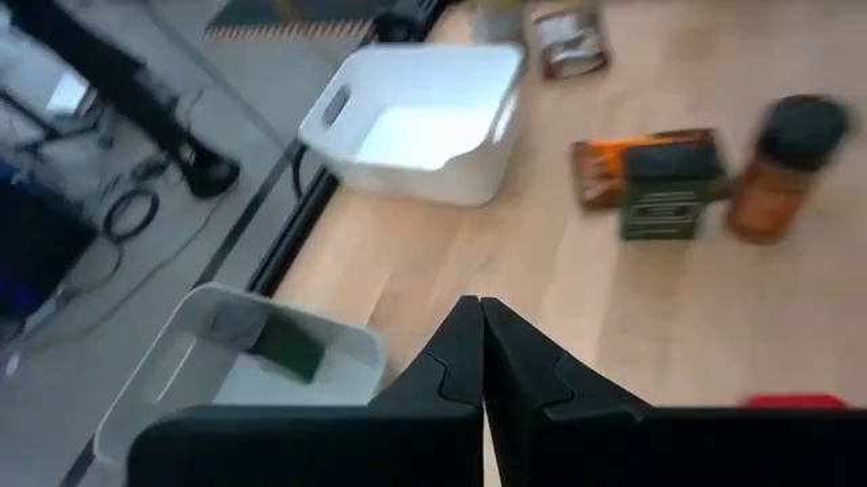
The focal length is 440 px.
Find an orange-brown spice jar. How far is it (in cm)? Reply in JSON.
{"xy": [805, 129], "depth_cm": 25.0}
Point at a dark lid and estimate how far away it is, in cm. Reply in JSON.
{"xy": [679, 161], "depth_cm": 28.9}
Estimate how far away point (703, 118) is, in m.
0.40
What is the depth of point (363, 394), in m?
0.35
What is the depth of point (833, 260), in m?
0.31
